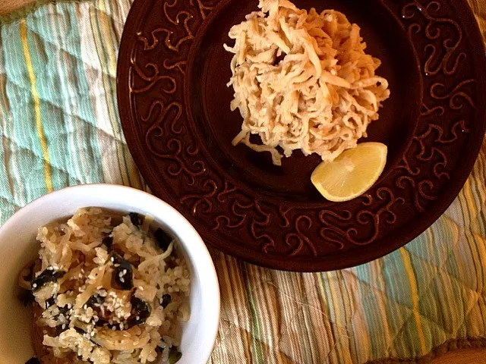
The straight-line distance between the seaweed piece in rice at (122, 272) and the lemon wedge at (350, 172) is 176 mm.
Measured point to point, the point at (362, 20) and the point at (222, 178) are 164 mm apart.
From the camera's viewpoint, the closer of the seaweed piece in rice at (122, 272) and the point at (452, 259) is the seaweed piece in rice at (122, 272).
The camera is separated from the lemon wedge at (350, 172) by 500 mm.
From where the picture was taken, the point at (358, 188) is about 493 mm away.
